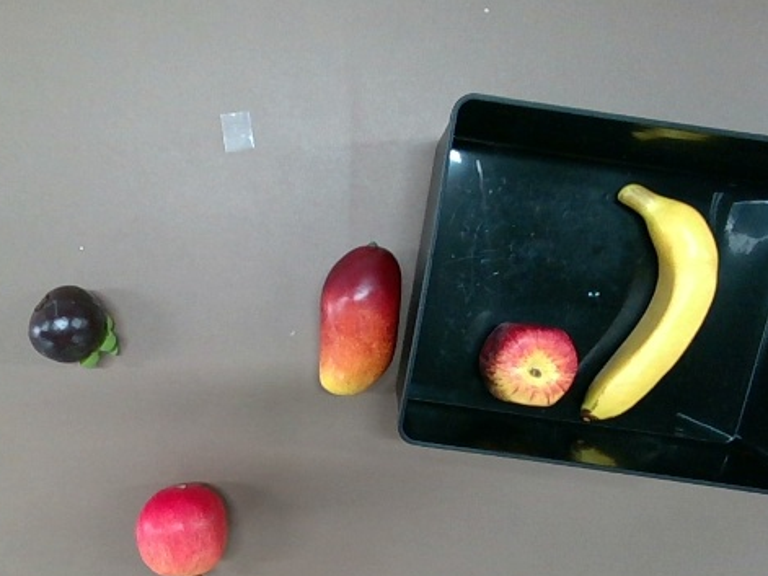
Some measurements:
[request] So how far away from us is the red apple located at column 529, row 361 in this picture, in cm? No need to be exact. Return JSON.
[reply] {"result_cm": 49}
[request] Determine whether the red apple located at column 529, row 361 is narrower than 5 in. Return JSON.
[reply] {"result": true}
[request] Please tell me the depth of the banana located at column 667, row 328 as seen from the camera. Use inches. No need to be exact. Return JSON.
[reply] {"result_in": 20}
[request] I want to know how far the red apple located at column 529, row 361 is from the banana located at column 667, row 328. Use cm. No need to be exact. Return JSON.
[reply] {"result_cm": 12}
